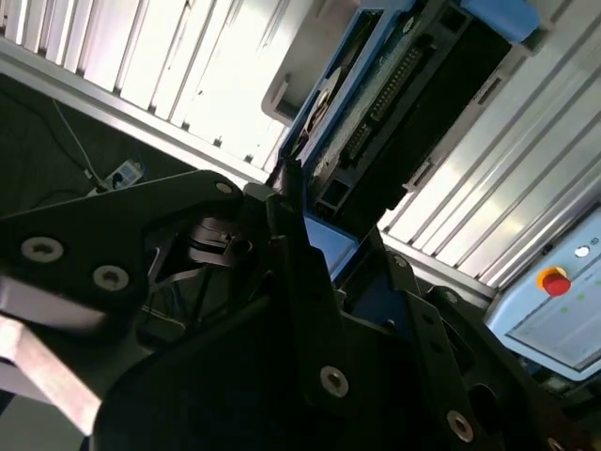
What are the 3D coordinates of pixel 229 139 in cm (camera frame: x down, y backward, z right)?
(-9.8, -43.1, -8.0)

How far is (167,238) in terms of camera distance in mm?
93

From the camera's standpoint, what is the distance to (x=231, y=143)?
434mm

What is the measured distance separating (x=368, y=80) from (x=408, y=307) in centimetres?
7.0

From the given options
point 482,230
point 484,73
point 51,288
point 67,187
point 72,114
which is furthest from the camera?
point 67,187

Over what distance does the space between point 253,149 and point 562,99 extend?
348 millimetres

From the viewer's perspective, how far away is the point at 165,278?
9.7cm

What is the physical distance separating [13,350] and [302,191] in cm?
8.8

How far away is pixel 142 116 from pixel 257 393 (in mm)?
418

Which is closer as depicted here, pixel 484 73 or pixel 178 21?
pixel 484 73

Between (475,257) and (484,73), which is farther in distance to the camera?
(475,257)

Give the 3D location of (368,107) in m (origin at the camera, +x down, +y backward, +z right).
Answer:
(-0.033, -0.105, 0.020)

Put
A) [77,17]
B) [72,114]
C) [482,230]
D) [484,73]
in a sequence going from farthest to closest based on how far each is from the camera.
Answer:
[72,114] → [482,230] → [77,17] → [484,73]

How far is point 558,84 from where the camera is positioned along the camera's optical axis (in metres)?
0.396

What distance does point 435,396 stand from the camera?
0.233 ft

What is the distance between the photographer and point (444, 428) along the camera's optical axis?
0.215ft

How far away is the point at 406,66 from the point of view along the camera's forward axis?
9.8 centimetres

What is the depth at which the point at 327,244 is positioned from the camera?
120mm

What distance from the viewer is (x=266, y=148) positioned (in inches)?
17.22

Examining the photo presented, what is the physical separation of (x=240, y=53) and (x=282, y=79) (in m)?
0.050

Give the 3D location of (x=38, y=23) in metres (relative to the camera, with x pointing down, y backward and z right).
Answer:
(-0.202, -0.371, -0.263)

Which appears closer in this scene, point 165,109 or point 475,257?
point 165,109

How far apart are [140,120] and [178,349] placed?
0.415 m
